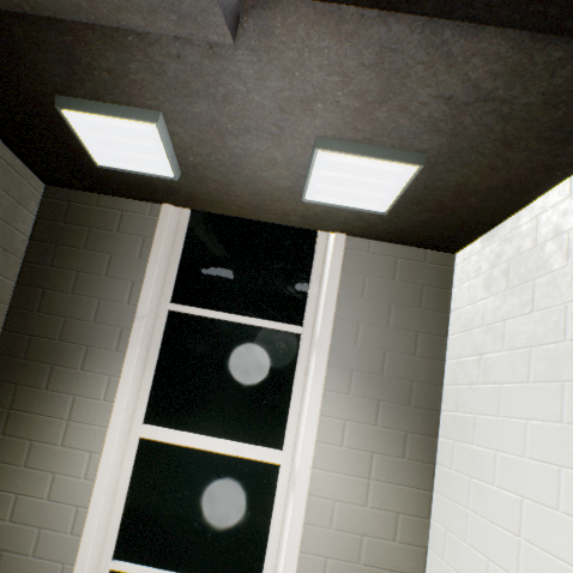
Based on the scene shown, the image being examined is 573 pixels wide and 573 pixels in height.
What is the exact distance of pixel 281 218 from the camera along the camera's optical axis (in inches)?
107

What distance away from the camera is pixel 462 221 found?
7.96 ft

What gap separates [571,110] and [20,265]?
10.2ft

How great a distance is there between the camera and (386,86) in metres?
1.56

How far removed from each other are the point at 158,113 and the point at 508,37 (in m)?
1.38

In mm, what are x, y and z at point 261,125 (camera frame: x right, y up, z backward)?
(-125, 733, -1847)

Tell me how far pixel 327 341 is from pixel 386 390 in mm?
501

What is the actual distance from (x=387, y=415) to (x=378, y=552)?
829 mm

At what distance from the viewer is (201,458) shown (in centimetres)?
250

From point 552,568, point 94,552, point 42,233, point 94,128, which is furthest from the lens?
point 42,233

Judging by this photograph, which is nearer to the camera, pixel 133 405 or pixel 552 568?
pixel 552 568

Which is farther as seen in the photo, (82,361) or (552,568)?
(82,361)

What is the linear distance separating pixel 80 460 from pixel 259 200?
2.04m

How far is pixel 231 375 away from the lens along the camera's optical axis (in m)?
2.67

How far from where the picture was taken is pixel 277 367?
272 cm

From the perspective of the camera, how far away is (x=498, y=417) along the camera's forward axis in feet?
6.54

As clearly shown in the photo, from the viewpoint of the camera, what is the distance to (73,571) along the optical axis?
2.06 m

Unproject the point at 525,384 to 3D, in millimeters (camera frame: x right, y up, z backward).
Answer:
(1095, -464, -1864)

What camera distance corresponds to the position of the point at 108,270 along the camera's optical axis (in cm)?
261

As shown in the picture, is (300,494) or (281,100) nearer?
(281,100)

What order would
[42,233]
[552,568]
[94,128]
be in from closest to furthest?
[552,568]
[94,128]
[42,233]

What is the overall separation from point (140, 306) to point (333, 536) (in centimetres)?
194

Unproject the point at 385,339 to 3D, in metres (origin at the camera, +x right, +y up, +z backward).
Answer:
(0.66, -0.37, -2.66)
